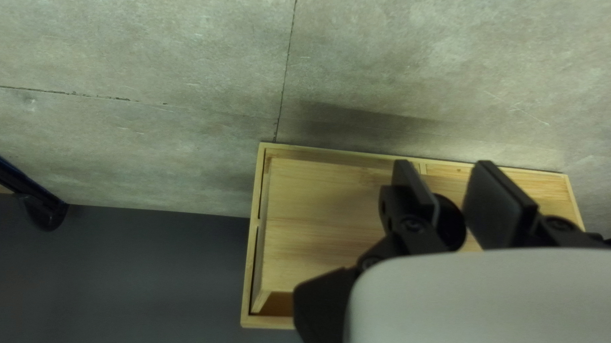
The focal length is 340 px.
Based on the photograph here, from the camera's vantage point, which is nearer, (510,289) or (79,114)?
(510,289)

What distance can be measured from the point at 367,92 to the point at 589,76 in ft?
0.50

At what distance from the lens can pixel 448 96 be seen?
0.863 ft

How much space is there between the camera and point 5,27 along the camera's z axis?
0.710ft

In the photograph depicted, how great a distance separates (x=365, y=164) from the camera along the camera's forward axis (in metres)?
0.35

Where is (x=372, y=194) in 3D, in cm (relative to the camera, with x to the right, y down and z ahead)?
(3.7, 1.3, 18.9)

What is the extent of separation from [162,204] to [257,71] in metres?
0.36

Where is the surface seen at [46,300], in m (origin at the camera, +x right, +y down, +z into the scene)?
(-0.382, 0.191, 0.508)

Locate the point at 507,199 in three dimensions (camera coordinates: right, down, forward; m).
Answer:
(0.075, 0.010, 0.128)

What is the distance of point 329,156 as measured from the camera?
1.119 ft

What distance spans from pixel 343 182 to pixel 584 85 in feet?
0.66

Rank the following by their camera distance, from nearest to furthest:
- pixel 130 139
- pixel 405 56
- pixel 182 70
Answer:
1. pixel 405 56
2. pixel 182 70
3. pixel 130 139

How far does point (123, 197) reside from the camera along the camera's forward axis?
50.4 cm

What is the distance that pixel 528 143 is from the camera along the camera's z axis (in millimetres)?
321

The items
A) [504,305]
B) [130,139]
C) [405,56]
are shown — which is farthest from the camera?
[130,139]

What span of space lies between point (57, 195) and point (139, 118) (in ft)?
1.00

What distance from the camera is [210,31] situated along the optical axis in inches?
8.40

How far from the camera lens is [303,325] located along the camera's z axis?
0.09 metres

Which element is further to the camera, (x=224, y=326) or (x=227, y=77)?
(x=224, y=326)

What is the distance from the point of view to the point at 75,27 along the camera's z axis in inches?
8.47

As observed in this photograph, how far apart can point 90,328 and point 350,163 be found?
0.46 metres

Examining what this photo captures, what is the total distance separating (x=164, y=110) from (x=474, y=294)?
28.3 centimetres

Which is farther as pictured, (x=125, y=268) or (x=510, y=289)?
(x=125, y=268)
